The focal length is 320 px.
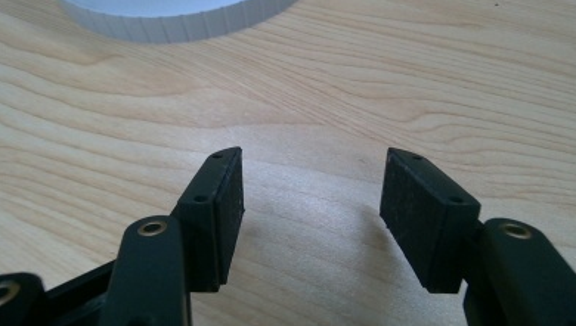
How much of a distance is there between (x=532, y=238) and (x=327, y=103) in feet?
0.31

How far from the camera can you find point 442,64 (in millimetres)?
154

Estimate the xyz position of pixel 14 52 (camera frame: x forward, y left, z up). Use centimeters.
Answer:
(16.6, 14.3, 5.8)

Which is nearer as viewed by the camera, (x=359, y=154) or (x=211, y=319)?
(x=211, y=319)

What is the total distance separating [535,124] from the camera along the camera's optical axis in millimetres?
134

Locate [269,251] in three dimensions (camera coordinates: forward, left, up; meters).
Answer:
(0.109, 0.006, -0.030)

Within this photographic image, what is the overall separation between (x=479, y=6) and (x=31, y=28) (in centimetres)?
24.8

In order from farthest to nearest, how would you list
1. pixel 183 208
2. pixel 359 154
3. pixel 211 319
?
pixel 359 154
pixel 211 319
pixel 183 208

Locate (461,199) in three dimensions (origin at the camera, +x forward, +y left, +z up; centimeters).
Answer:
(7.0, -3.8, -0.8)

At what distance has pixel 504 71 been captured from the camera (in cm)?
15.1

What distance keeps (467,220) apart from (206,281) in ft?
0.20

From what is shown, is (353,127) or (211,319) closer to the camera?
(211,319)

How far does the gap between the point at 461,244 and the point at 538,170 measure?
0.259 feet

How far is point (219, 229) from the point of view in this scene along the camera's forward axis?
0.239 feet

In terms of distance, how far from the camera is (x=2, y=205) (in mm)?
120

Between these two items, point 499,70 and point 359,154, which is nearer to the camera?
point 359,154

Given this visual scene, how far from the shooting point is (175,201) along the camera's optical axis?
12.0cm

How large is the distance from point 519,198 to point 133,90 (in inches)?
6.58

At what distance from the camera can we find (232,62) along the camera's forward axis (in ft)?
0.52

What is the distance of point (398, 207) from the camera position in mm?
90

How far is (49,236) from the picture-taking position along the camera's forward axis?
114 millimetres

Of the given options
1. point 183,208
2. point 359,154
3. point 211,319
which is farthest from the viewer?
point 359,154

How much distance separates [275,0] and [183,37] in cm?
5.2
